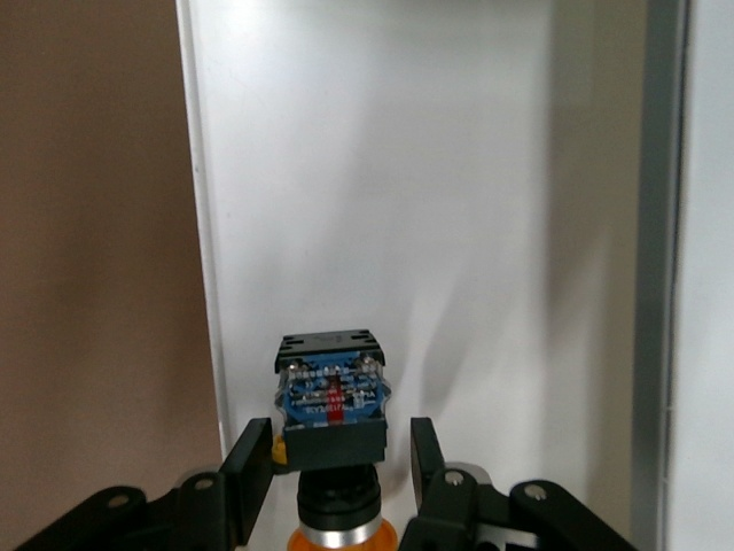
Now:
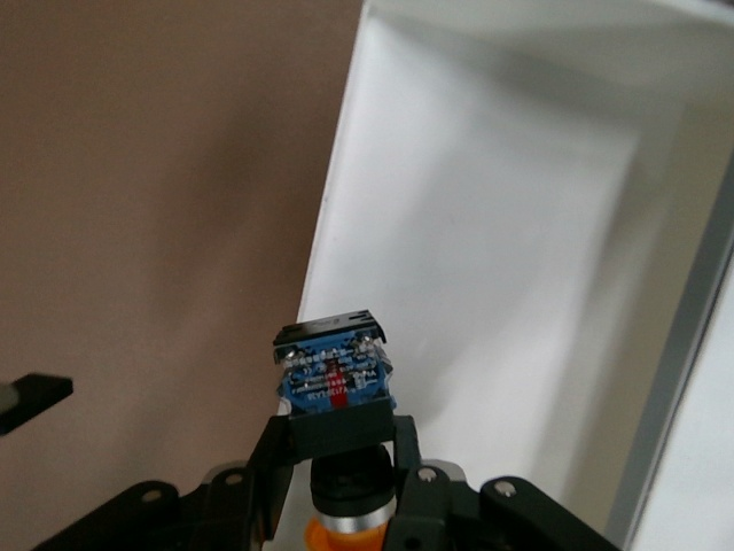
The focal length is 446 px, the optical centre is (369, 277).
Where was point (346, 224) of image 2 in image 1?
[235, 195]
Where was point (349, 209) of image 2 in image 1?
[232, 177]
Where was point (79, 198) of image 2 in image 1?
[9, 266]
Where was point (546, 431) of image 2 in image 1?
[546, 374]
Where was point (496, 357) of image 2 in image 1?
[461, 304]
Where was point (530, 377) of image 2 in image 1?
[508, 316]
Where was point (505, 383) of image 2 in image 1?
[481, 332]
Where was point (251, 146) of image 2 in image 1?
[173, 163]
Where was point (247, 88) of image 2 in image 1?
[151, 104]
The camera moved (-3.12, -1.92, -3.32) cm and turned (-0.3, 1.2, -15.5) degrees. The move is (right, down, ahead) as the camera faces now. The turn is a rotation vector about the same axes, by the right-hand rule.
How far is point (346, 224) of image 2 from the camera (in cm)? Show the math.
In image 1: (235, 195)
Lens distortion: small
With the camera's turn undone = (235, 195) rotated by (0.3, -1.2, 15.5) degrees = (252, 158)
Parallax in x = 252 - 346 = -94 px
Pixels from centre = 252 - 369 = -117 px
Depth = (focal length * move right - pixels from centre * move ahead) / parallax = (446 * (-3.12) - (-117) * (-3.32)) / (-94) = (-1391.52 - 388.44) / (-94) = -1779.96 / (-94) = 18.9 cm
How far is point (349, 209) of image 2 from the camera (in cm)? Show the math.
In image 1: (232, 177)
Lens distortion: small
With the camera's turn undone = (232, 177) rotated by (0.3, -1.2, 15.5) degrees = (254, 139)
Parallax in x = 254 - 349 = -95 px
Pixels from centre = 254 - 369 = -115 px
Depth = (focal length * move right - pixels from centre * move ahead) / parallax = (446 * (-3.12) - (-115) * (-3.32)) / (-95) = (-1391.52 - 381.8) / (-95) = -1773.32 / (-95) = 18.7 cm
